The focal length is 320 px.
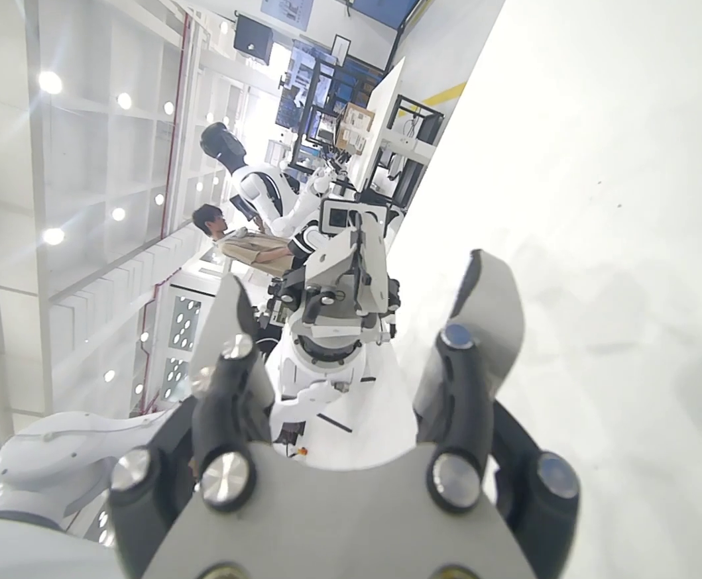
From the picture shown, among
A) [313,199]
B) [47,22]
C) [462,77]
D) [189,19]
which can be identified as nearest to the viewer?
[313,199]

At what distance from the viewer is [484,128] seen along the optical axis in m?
0.381

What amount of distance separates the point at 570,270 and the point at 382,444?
6.231ft

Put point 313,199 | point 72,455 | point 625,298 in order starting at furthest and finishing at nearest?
point 313,199
point 72,455
point 625,298

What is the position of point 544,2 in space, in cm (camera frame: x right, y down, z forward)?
(22.6, -33.5, 32.8)

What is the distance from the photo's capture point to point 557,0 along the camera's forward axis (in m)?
0.305

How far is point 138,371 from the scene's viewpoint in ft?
18.839

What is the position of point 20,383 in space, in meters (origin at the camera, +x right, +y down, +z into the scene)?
(-4.647, 1.320, 4.236)

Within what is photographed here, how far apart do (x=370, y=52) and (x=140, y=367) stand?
6.854m

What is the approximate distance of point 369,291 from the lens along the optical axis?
16.9 centimetres

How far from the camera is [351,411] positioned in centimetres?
246.6

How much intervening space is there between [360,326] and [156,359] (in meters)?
6.750

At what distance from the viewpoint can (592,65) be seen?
0.790 feet

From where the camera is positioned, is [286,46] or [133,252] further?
[133,252]

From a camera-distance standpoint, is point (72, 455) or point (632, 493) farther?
point (72, 455)

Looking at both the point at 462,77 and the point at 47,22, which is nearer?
the point at 462,77

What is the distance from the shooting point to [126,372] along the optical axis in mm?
5549

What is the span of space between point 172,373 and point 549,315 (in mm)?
6835

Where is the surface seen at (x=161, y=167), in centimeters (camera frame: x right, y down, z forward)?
(-339.8, -222.0, 525.8)

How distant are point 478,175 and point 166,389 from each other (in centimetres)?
698.8

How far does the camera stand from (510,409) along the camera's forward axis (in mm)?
235

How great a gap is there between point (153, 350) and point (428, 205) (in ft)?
21.602

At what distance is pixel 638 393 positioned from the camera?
161 mm
